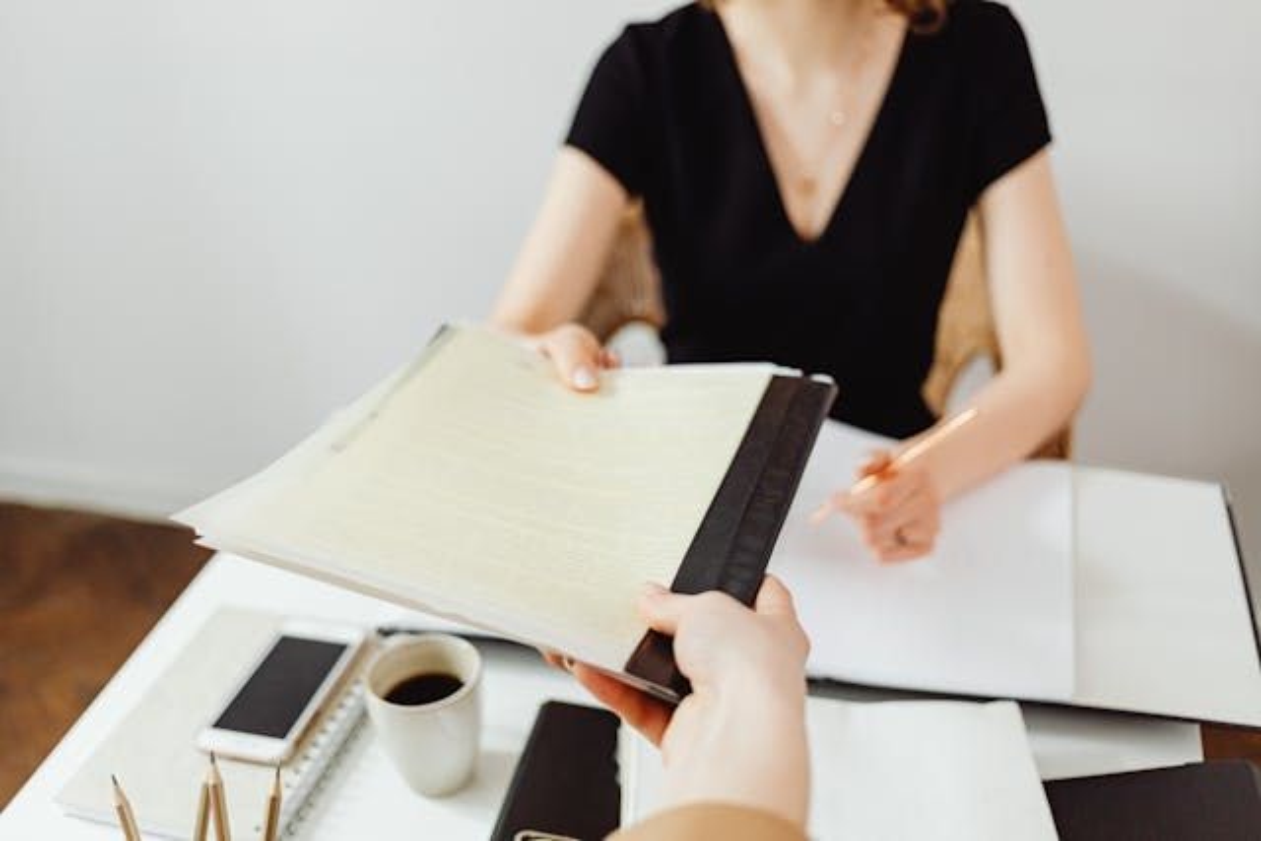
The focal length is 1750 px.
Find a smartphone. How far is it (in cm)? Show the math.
Position in the image: (282, 692)
Edges: (223, 755), (345, 625)
Size in pixels = √((345 − 223)² + (755 − 625)²) = 178 px
True size ≈ 10.4 cm
Depth = focal length × true size ÷ size in pixels = 1750 × 10.4 ÷ 178 = 102.2 cm
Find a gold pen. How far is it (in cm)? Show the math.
Position in the image: (899, 459)
Edges: (810, 520), (976, 410)
Size in pixels = √((976 − 810)² + (520 − 410)²) = 199 px
True size ≈ 13.1 cm
Depth = focal length × true size ÷ size in pixels = 1750 × 13.1 ÷ 199 = 115.2 cm
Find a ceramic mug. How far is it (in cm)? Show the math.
Position in the image: (434, 723)
Edges: (418, 635), (438, 796)
Size in pixels = √((438 − 418)² + (796 − 635)²) = 162 px
True size ≈ 8.9 cm
Depth = focal length × true size ÷ size in pixels = 1750 × 8.9 ÷ 162 = 96.1 cm
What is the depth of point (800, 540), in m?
1.115
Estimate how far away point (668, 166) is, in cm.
141.7
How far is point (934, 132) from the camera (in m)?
1.362
